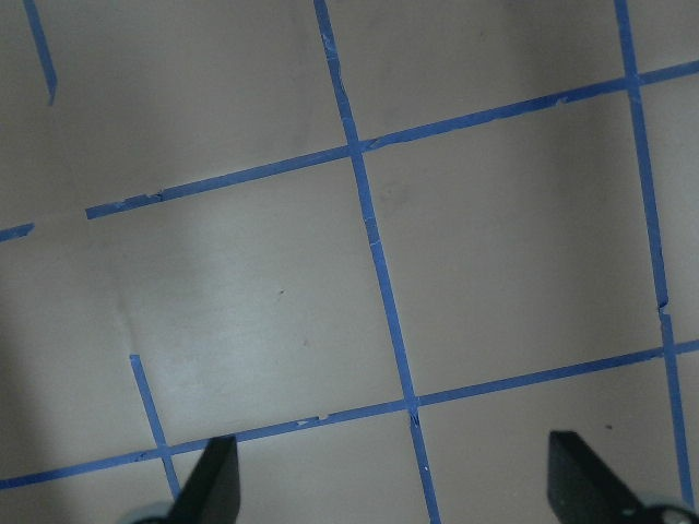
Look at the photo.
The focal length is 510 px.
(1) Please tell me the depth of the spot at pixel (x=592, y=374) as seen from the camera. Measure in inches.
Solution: Its depth is about 18.4 in.
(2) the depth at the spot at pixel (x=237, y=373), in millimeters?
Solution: The spot at pixel (x=237, y=373) sits about 483 mm away.
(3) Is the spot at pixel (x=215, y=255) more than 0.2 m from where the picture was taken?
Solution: yep
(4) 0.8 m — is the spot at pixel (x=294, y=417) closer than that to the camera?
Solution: yep
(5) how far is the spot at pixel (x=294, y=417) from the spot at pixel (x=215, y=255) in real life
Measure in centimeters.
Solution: Best guess: 17.1 cm.
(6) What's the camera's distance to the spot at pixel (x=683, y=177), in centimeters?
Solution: I'd estimate 43.4 cm.
